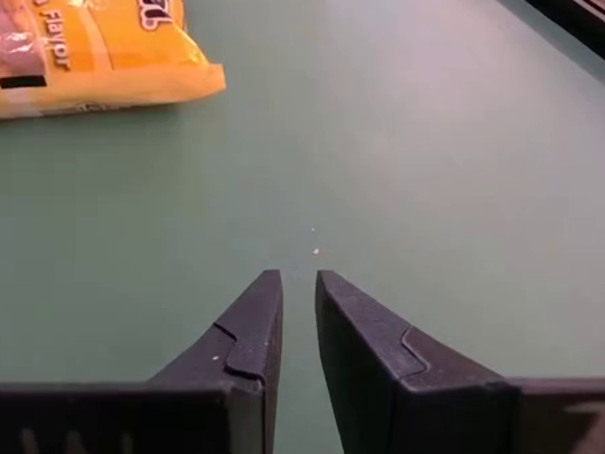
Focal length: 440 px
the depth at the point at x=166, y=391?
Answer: 3.3 centimetres
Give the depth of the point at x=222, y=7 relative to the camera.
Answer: 22.9 centimetres
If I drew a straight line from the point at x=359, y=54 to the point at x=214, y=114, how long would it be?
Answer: 9.2 centimetres
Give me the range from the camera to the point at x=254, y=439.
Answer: 5.4 centimetres
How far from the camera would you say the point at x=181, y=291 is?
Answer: 13.4 centimetres
